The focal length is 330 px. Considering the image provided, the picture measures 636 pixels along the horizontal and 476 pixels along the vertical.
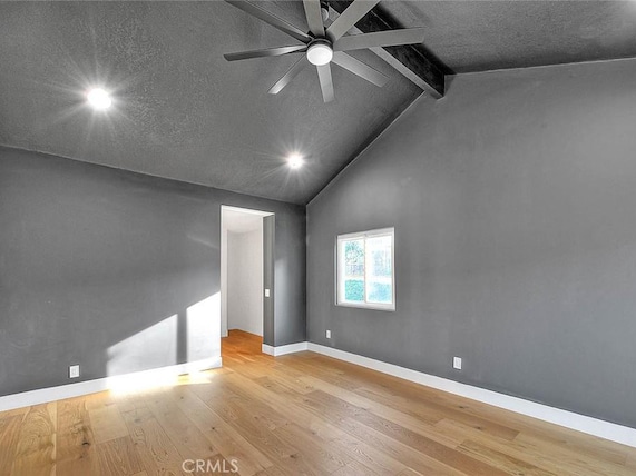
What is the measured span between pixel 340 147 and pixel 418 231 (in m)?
1.63

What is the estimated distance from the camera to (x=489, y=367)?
3.45 metres

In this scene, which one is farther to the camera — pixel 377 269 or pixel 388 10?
pixel 377 269

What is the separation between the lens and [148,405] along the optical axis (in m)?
3.35

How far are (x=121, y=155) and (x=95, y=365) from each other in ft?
8.02

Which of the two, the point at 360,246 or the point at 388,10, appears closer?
the point at 388,10

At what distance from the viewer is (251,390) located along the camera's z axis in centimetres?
376

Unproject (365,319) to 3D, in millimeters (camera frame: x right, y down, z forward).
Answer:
(689, 1182, 4764)

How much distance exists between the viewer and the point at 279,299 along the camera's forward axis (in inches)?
215

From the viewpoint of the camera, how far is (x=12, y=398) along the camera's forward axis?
3.23m

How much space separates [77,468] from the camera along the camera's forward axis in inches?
89.6

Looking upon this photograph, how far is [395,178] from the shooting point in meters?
4.46

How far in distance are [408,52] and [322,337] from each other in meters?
4.20

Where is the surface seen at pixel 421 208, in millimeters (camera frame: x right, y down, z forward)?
(1294, -369, 4143)

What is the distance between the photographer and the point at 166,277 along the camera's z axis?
170 inches

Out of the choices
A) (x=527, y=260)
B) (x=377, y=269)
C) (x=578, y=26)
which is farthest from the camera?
(x=377, y=269)

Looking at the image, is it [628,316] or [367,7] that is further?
[628,316]

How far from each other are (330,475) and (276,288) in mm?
3394

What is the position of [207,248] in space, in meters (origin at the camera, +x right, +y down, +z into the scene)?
(-1.59, 0.15, 4.72)

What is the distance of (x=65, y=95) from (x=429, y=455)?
14.2 feet

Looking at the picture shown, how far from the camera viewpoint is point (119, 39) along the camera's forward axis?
2.60 meters

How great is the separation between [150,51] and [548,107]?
3.68 meters

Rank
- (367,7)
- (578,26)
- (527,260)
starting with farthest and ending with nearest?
(527,260), (578,26), (367,7)
